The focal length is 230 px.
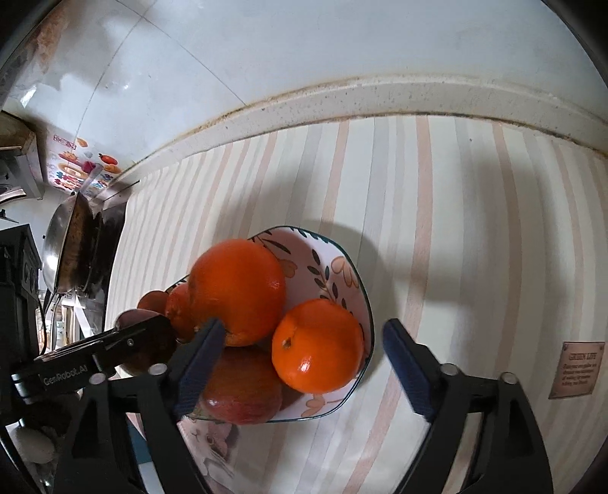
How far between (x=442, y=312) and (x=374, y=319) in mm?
52

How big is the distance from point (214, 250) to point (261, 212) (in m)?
0.103

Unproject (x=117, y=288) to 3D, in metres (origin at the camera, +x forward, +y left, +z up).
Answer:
(0.399, 0.411, -0.068)

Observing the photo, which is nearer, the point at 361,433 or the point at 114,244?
the point at 361,433

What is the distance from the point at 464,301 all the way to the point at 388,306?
0.194ft

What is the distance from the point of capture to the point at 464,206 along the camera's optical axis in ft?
0.497

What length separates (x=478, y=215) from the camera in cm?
14.4

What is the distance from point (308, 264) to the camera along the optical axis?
7.41 inches

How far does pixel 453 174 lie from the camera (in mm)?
161

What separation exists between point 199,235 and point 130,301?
0.228 metres

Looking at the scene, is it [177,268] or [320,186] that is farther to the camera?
[177,268]

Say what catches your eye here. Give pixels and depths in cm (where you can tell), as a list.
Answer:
- steel wok [70,247]
- floral bowl [334,273]: 17.0 cm
- white tiled wall [304,49]
- big orange [238,290]: 13.3 cm
- red apple [241,391]: 12.9 cm

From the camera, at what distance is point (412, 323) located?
152 millimetres

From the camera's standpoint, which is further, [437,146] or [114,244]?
[114,244]

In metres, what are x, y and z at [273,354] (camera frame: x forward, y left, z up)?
(0.139, 0.018, -0.061)

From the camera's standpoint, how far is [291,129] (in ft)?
0.843

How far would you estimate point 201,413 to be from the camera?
7.35 inches

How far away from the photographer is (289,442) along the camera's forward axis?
6.48 inches
